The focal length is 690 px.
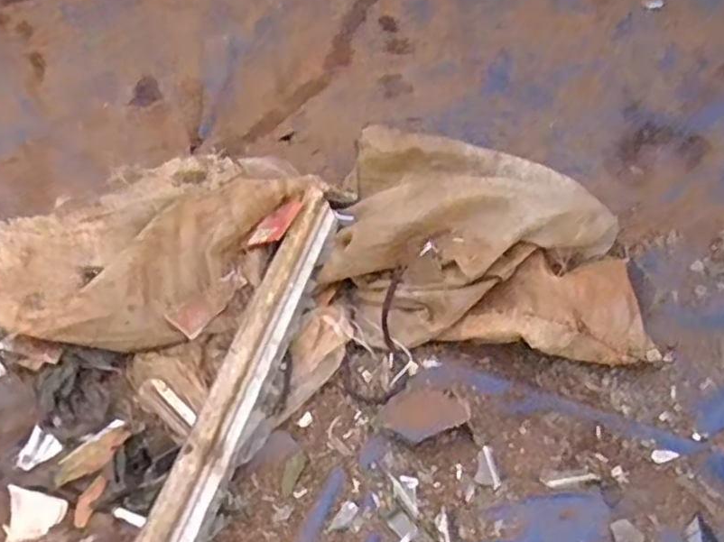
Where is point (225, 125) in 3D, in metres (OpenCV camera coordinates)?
(-0.196, -0.210, 1.046)

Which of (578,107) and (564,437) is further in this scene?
(578,107)

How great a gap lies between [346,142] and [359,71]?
159 millimetres

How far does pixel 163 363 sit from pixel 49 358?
0.125 meters

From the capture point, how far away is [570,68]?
0.976 metres

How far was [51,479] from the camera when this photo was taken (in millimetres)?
661

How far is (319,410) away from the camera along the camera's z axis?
0.679 meters

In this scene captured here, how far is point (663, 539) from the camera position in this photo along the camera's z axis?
1.764 ft

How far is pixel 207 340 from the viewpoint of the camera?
29.33 inches

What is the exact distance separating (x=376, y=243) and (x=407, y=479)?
234mm

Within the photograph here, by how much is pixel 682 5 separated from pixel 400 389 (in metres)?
0.827

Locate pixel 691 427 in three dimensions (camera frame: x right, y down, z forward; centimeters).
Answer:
(30.3, 14.4, 59.8)

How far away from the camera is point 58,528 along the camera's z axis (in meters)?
0.641

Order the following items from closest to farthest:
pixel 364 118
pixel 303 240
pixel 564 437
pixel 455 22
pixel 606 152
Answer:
pixel 564 437
pixel 303 240
pixel 606 152
pixel 364 118
pixel 455 22

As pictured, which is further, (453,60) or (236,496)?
(453,60)

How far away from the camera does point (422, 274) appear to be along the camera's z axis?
690 millimetres

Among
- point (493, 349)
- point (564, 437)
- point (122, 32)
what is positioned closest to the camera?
point (564, 437)

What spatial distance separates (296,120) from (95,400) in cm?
48.1

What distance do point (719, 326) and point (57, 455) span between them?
0.676m

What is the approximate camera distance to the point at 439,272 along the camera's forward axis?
679 millimetres

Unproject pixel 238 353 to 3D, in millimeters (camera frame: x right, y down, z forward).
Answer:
(-118, 81, 674)

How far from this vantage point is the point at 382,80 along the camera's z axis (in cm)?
104.1

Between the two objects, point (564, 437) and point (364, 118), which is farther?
point (364, 118)
